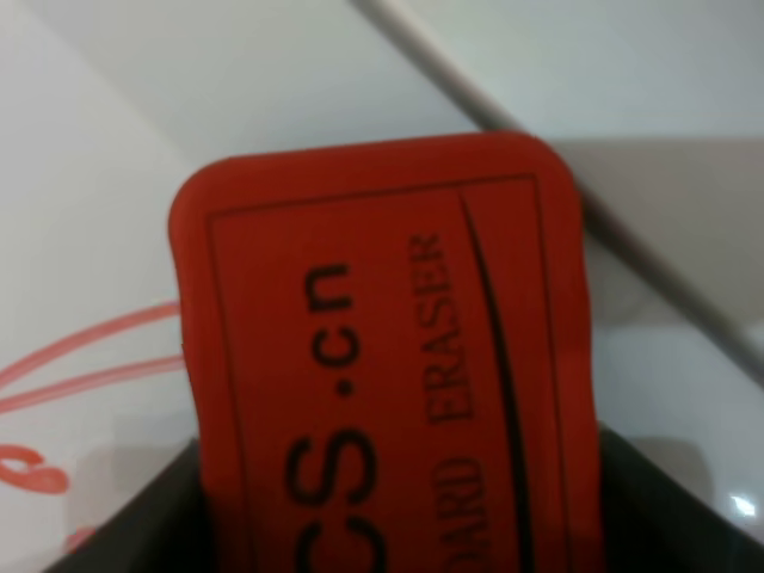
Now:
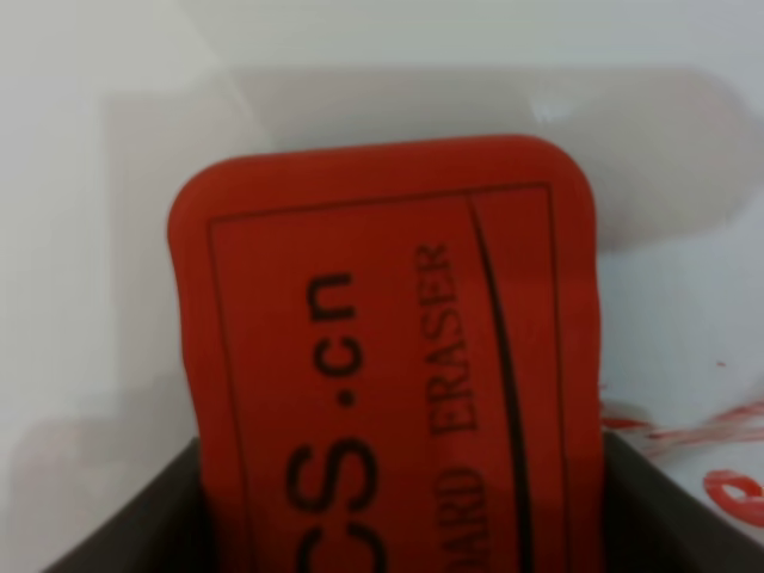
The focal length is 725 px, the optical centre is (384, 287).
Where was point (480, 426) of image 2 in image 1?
moved
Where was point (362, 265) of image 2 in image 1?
moved
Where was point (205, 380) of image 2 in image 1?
moved
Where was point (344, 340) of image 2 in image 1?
moved
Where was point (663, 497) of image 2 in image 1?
on the gripper
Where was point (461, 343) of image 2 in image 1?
moved
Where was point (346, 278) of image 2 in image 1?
moved
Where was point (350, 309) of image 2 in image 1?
moved
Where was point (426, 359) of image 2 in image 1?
moved
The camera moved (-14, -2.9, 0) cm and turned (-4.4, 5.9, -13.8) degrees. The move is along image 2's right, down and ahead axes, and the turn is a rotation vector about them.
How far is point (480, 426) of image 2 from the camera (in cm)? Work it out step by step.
Match in image 1: it moved, so can't triangulate
Estimated depth: about 9.6 cm
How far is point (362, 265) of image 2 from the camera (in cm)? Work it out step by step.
Match in image 1: it moved, so can't triangulate
Estimated depth: about 9.2 cm
